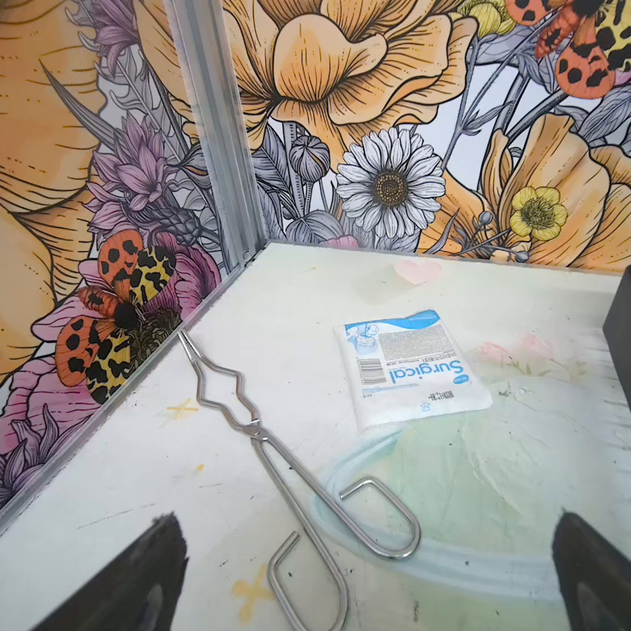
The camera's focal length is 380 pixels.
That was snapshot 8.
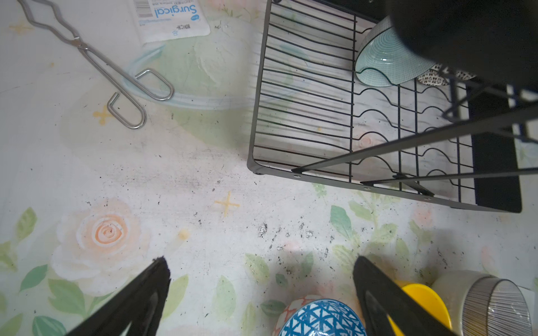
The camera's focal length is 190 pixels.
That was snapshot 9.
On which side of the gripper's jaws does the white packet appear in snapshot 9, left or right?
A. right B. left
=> B
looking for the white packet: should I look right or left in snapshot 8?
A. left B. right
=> B
